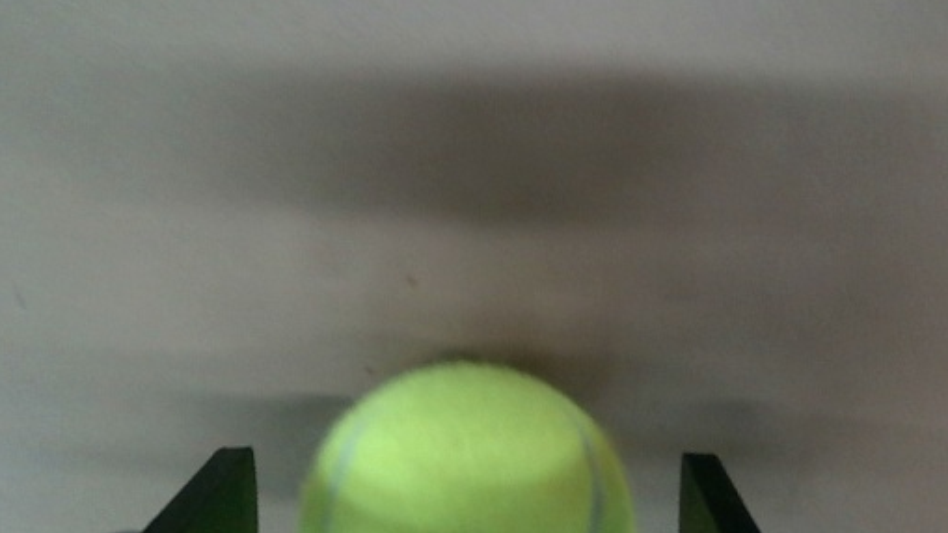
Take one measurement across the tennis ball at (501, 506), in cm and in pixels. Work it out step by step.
Real size: about 6.5 cm
Edges: (302, 506), (632, 506)
Apparent size = 632 - 302 = 330 px
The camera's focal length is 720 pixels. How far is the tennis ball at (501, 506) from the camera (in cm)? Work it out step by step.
Distance = focal length * real size / apparent size = 720 * 6.5 / 330 = 14.2 cm
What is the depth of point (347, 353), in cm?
16.9
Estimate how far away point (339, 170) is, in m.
0.153
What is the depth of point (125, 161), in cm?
15.5
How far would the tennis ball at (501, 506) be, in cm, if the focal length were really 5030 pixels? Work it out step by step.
Distance = focal length * real size / apparent size = 5030 * 6.5 / 330 = 99.1 cm
